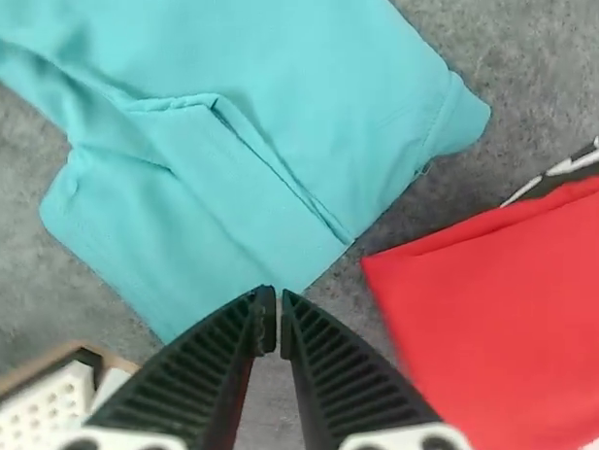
Input: How far does point x=32, y=148 lie from the point of view of this shot (mm)?
Output: I'd estimate 227 mm.
Input: How far does point x=585, y=268 lie from the point of view of this shot (mm)?
Output: I'd estimate 224 mm.
Input: How far does point x=86, y=333 lie from the point of view of this shot (mm)?
Output: I'd estimate 250 mm.
